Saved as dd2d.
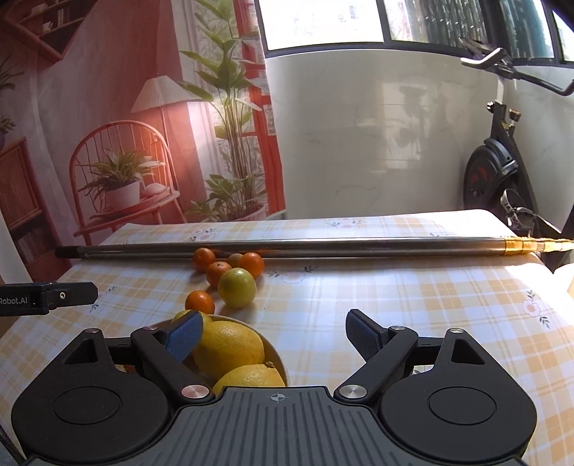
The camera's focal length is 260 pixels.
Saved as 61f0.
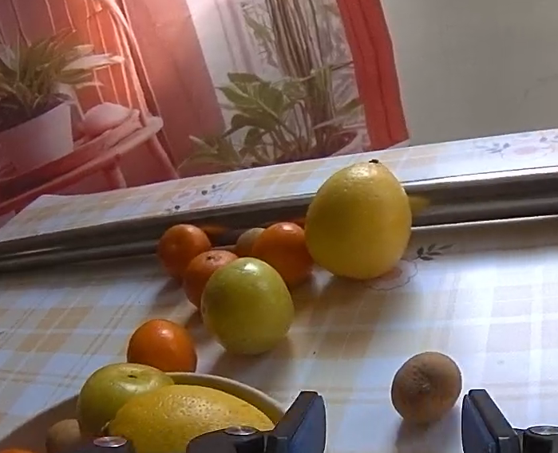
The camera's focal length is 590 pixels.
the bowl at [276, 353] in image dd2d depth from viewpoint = 21.5 centimetres
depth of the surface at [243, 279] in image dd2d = 30.1 centimetres
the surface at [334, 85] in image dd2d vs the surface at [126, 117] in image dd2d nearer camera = the surface at [126, 117] in image dd2d
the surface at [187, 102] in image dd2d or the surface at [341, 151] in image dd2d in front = the surface at [187, 102] in image dd2d
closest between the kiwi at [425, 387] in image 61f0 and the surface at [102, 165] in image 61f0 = the kiwi at [425, 387] in image 61f0
